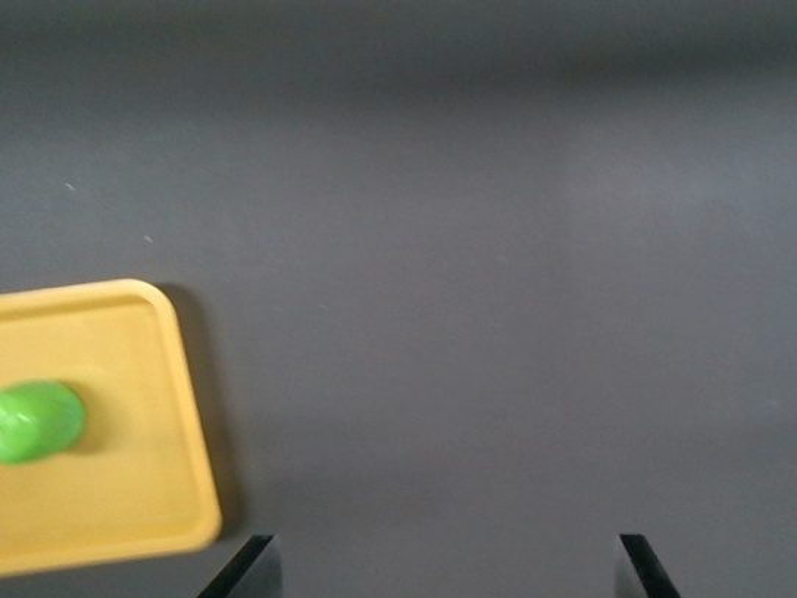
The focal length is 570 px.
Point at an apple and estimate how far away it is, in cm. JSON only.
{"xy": [40, 419], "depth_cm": 49.1}
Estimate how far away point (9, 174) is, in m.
0.510
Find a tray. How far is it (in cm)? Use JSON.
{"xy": [155, 491], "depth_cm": 56.3}
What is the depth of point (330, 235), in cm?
53.0
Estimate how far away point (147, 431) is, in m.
0.553
